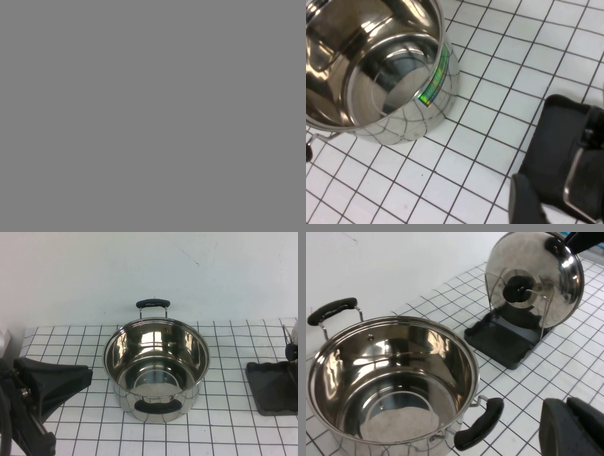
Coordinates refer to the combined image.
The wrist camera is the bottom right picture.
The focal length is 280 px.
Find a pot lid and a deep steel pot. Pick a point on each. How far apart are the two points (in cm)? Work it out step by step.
Pot lid: pixel (541, 271), depth ~ 50.4 cm
Deep steel pot: pixel (390, 377), depth ~ 51.1 cm
Offset in the image plane ~ 33.0 cm
Depth offset = 51.1 - 50.4 = 0.7 cm
Distance = sqrt(offset in the image plane**2 + depth offset**2) = sqrt(33.0**2 + 0.7**2) = 33.0 cm
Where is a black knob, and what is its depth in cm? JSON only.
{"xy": [518, 288], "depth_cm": 53.4}
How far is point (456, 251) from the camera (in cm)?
77.4
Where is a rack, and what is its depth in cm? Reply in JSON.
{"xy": [501, 336], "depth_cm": 64.5}
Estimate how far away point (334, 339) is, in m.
0.415
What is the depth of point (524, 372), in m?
0.593
